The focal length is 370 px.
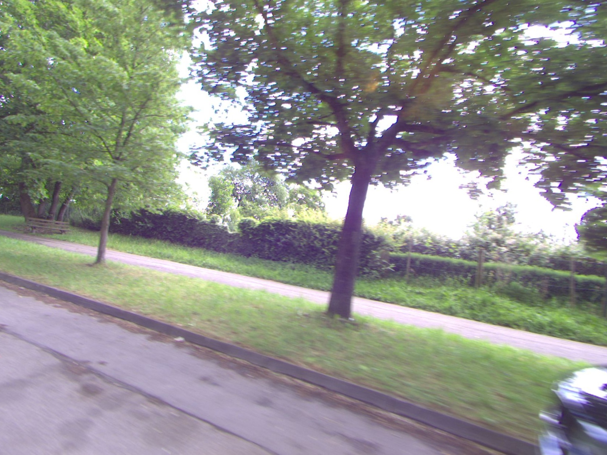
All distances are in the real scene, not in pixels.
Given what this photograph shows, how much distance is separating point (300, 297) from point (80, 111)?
7.41m

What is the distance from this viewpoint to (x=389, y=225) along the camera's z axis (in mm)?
16721

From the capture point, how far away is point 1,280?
6.87m

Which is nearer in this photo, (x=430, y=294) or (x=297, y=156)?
(x=297, y=156)

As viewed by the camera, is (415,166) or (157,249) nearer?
(415,166)

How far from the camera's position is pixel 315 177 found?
304 inches

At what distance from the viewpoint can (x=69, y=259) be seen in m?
10.4

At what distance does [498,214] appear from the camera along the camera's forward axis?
15.9m

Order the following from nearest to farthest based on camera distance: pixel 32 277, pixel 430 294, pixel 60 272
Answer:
pixel 32 277 < pixel 60 272 < pixel 430 294

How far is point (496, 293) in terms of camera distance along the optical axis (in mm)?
11918

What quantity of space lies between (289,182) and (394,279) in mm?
7471

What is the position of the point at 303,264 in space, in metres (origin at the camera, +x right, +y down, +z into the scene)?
(-0.01, 1.47, 15.66)

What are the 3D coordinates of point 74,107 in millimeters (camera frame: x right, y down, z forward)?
(-5365, -2694, 8648)

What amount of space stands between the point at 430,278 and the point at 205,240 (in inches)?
443

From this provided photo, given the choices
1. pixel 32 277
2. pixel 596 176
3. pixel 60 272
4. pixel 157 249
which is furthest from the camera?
pixel 157 249

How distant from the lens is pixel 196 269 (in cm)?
1412

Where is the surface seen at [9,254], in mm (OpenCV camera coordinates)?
(-7196, 648, 8918)

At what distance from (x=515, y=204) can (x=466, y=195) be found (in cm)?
816

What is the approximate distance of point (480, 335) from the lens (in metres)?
8.62

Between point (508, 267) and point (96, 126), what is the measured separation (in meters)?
12.5

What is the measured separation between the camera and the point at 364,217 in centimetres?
653

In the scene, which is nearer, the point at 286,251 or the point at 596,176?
the point at 596,176

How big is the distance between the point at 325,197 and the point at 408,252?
29.8ft
